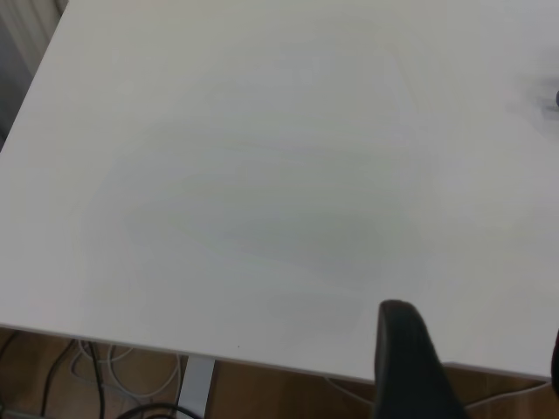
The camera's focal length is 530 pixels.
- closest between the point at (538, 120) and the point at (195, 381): The point at (538, 120).
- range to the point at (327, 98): 0.58m.
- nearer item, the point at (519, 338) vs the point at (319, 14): The point at (519, 338).
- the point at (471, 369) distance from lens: 0.46m.
